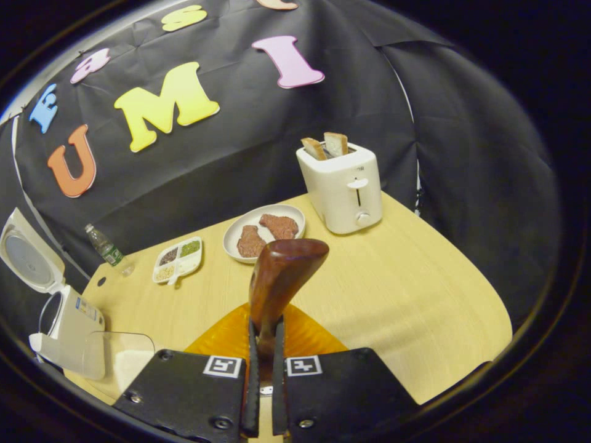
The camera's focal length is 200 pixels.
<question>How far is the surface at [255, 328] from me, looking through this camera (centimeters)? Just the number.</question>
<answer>10.1</answer>
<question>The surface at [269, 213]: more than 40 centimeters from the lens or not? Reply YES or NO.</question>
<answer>YES</answer>
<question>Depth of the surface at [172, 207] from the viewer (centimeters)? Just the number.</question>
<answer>60.7</answer>
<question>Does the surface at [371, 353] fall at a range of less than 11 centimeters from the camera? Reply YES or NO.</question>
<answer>YES</answer>
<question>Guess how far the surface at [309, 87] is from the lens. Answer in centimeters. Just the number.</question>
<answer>53.7</answer>
